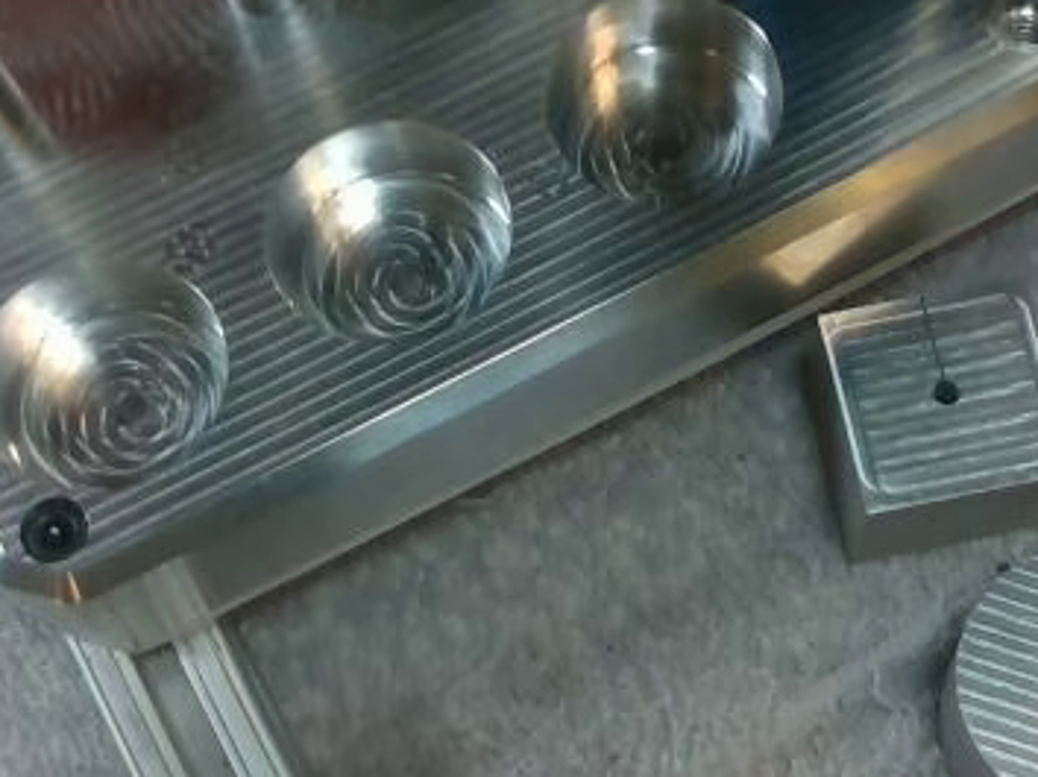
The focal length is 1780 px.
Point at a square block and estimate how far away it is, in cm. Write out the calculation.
Location: (945, 417)
Endpoints: (915, 300), (968, 540)
Span in the image = √((968 − 915)² + (540 − 300)²) = 246 px
Real span ≈ 4.5 cm
Depth = focal length × real span ÷ span in the image = 1780 × 4.5 ÷ 246 = 32.6 cm
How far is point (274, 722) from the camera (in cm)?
31.2
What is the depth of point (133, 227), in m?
0.30
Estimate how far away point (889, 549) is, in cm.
33.5
